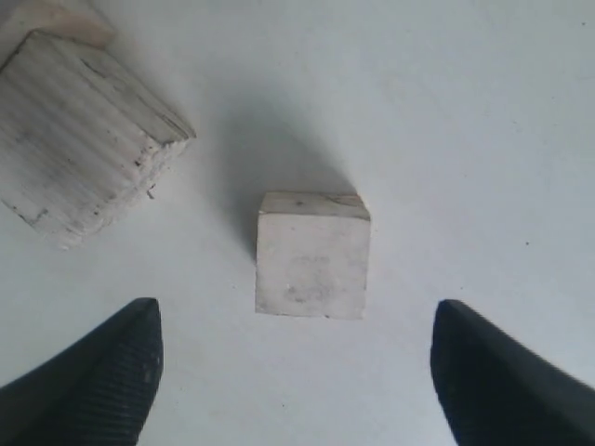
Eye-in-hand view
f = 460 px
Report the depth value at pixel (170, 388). It's 21.6 centimeters away.
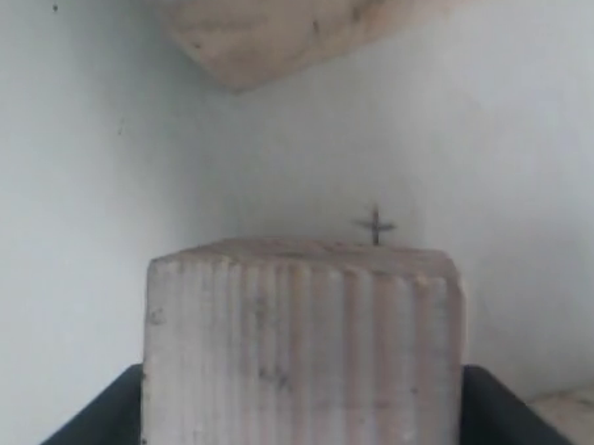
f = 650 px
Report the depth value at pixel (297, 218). It's 15.3 centimeters away.
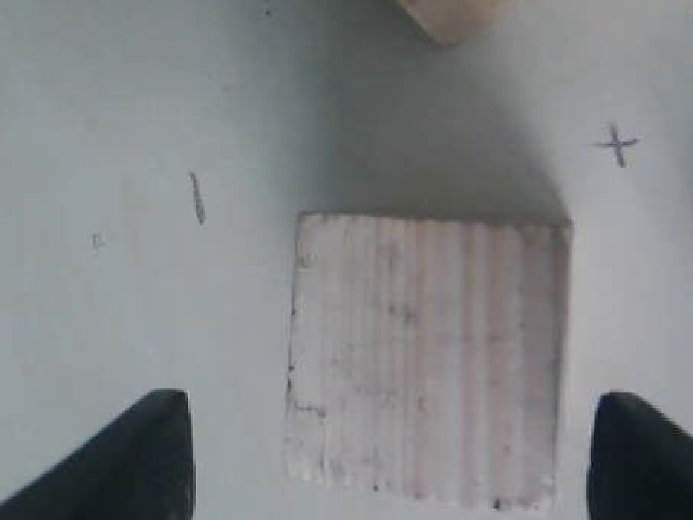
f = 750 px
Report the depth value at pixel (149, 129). It's 20.9 centimeters away.
